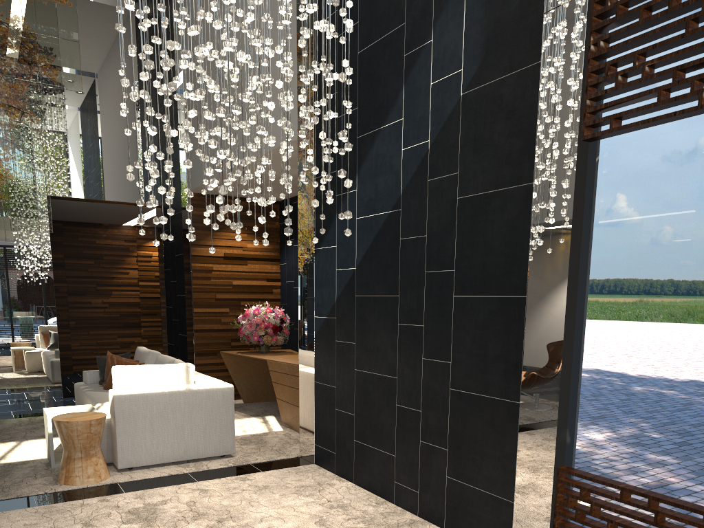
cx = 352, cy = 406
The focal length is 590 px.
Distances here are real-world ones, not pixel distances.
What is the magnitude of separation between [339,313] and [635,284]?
252cm

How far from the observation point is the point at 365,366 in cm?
443

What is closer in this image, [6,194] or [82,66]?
[6,194]

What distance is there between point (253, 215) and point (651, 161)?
21.4 ft

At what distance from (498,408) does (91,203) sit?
7.79m

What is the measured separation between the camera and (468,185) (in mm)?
3348

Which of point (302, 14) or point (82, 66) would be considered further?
point (82, 66)

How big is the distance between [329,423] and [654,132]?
10.5 feet

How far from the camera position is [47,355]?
27.5 ft

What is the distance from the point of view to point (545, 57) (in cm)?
283

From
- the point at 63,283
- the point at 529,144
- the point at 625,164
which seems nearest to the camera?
the point at 625,164

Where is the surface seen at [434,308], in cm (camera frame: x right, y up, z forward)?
(52, 61, 369)

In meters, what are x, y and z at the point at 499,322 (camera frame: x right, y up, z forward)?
(0.80, 0.46, 3.23)

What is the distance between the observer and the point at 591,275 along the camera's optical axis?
2.72 m

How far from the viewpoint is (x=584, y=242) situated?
8.84 feet

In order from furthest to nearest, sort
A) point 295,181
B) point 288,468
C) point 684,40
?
1. point 295,181
2. point 288,468
3. point 684,40

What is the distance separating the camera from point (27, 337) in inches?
323

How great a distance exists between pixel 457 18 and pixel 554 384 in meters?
2.13

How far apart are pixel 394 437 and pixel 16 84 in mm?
6431

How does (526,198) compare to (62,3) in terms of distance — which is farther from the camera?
(62,3)

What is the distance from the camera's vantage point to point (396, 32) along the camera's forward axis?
378 cm

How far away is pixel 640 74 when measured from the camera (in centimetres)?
244

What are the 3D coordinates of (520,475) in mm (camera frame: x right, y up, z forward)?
(908, -373, 3203)
